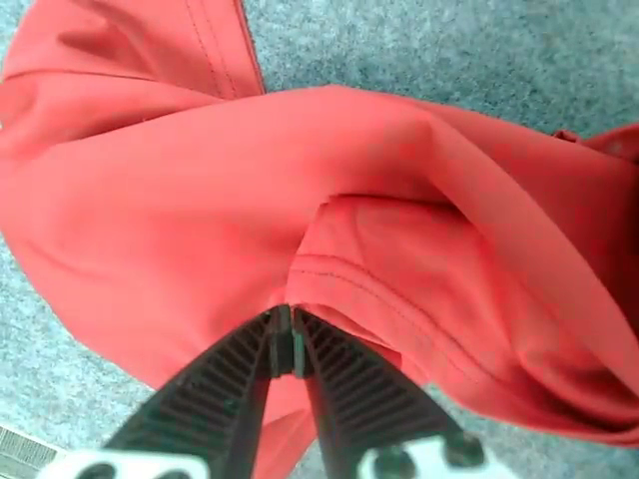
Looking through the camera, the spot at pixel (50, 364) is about 21.9 centimetres away.
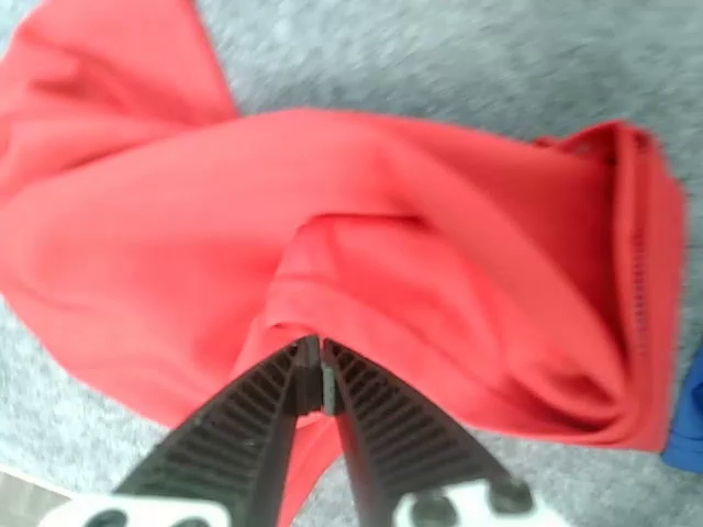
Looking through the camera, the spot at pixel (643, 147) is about 15.5 centimetres away.
